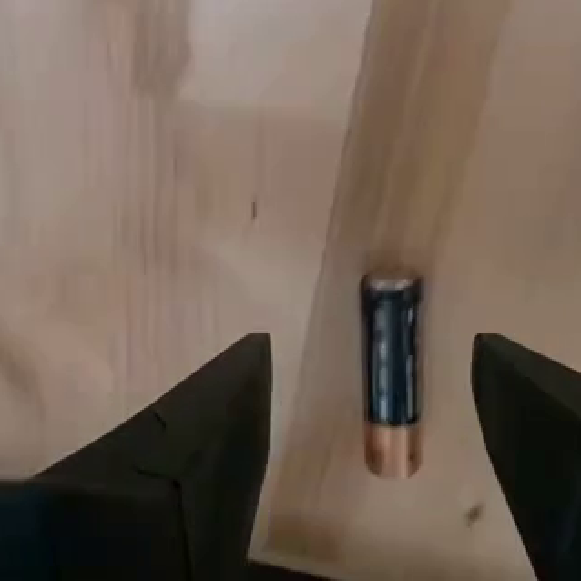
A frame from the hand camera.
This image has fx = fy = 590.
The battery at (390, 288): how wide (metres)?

Approximately 0.013 m.

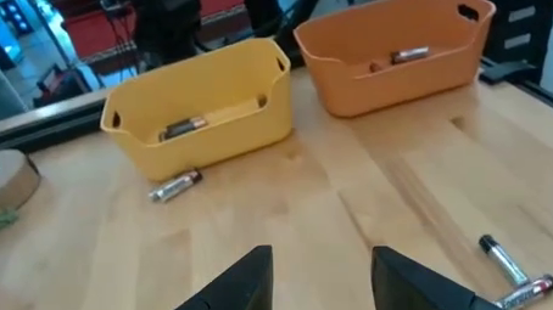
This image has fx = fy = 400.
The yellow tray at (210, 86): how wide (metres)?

Approximately 0.187 m.

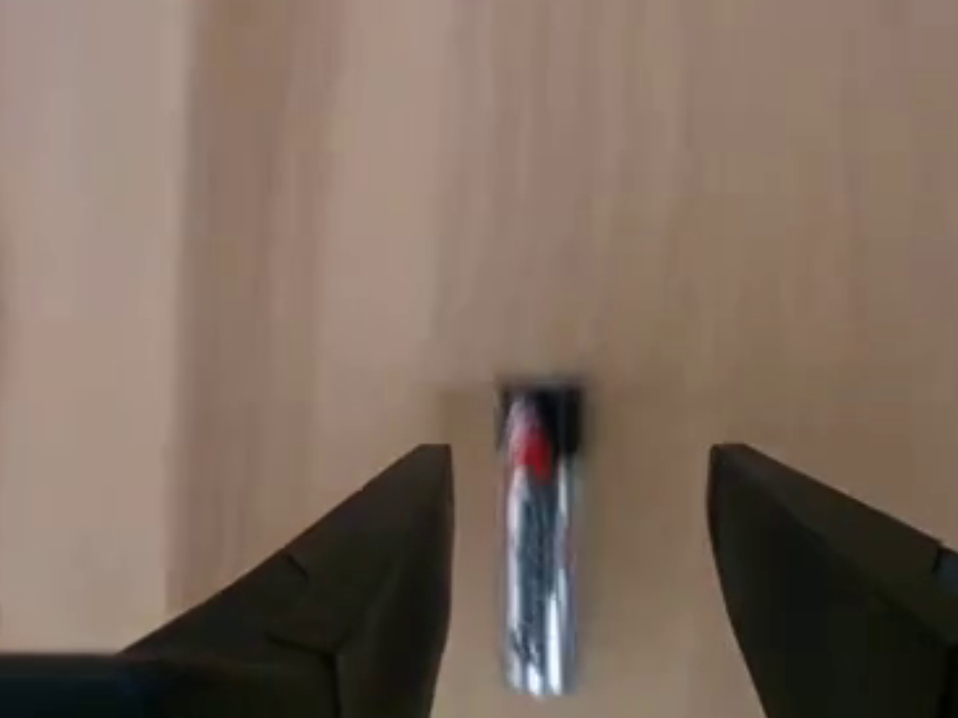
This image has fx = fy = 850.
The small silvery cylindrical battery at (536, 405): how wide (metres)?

Approximately 0.012 m.

